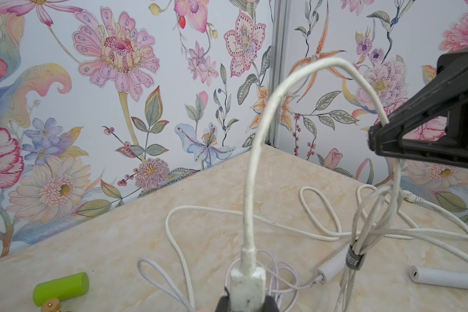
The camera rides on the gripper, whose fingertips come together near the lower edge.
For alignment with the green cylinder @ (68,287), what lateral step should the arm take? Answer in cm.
For the green cylinder @ (68,287): 25.4cm left.

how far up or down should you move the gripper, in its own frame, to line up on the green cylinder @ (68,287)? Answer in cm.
Shift 17.7cm down.

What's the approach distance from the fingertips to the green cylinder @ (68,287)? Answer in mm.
Approx. 157mm.

